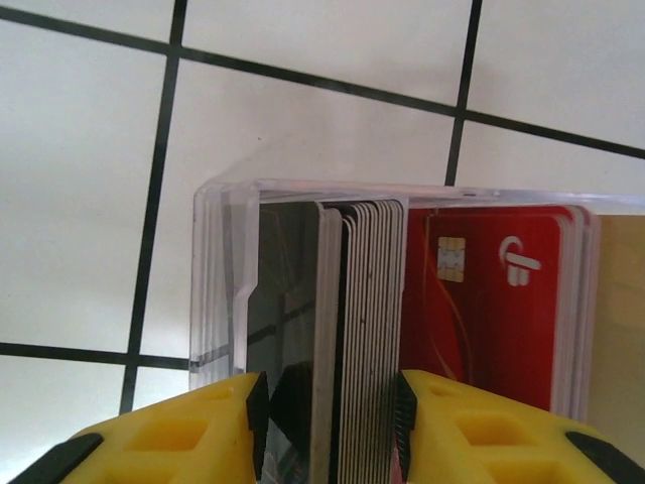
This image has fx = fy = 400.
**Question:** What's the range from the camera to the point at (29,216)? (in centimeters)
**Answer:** 12.1

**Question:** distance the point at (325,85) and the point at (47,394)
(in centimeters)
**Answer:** 13.4

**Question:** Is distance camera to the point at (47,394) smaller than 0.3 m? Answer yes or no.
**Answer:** Yes

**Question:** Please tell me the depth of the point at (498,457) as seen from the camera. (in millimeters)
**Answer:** 58

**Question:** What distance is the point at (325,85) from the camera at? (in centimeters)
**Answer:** 13.4

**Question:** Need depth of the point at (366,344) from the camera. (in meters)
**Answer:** 0.079

